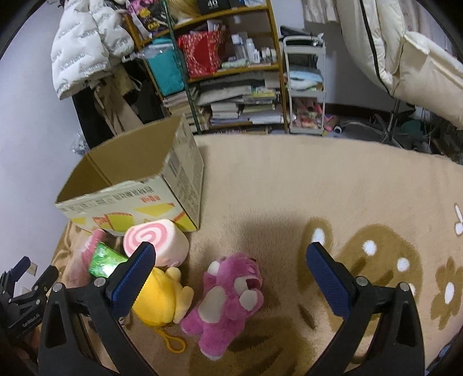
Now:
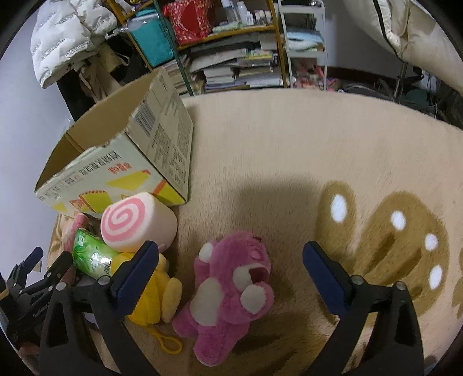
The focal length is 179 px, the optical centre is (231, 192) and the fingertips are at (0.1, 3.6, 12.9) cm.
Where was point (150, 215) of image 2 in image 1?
[171, 238]
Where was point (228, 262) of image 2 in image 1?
[231, 273]
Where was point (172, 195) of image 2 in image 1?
[188, 223]
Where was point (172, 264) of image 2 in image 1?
[184, 277]
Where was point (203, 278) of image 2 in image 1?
[210, 287]
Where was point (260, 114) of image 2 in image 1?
[260, 158]
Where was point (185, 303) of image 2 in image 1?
[193, 307]
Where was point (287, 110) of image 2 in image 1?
[282, 156]
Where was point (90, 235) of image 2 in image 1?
[110, 248]
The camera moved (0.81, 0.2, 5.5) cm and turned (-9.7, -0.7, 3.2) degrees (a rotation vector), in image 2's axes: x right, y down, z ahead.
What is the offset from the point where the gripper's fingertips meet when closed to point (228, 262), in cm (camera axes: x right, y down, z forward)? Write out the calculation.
In image 1: (231, 273)
Lens distortion: too large to triangulate
Depth by eye ~ 12.6 cm
Right of the camera ~ -0.2 cm
Down from the camera ~ 5.2 cm
From the fingertips = (right, down, depth) - fingertips = (-0.2, 5.2, 12.6) - (0.1, 3.6, 12.9) = (-0.3, 1.6, -0.3) cm
Would the fingertips close on that exact spot? maybe
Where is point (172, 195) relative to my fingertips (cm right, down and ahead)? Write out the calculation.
In image 1: (188, 223)
Lens distortion: small
Corrected for the turn = (188, 223) rotated by (9.7, 0.7, -3.2) degrees = (192, 195)
Shift in x = 192 - 172 = 20 px
Pixels from centre = 192 - 231 = -39 px
Depth = (focal length * move right - pixels from centre * move ahead) / shift = (179 * 0.81 - (-39) * 5.5) / 20 = (144.99 - (-214.5)) / 20 = 359.49 / 20 = 18.0 cm
Right of the camera = (x - centre x) * depth / focal length = (172 - 231) * 18.0 / 179 = -5.9 cm
Down from the camera = (y - centre y) * depth / focal length = (195 - 192) * 18.0 / 179 = 0.3 cm
From the fingertips = (right, down, depth) - fingertips = (-5.9, 0.3, 18.0) - (0.1, 3.6, 12.9) = (-6.0, -3.3, 5.1) cm
Would the fingertips close on that exact spot? no
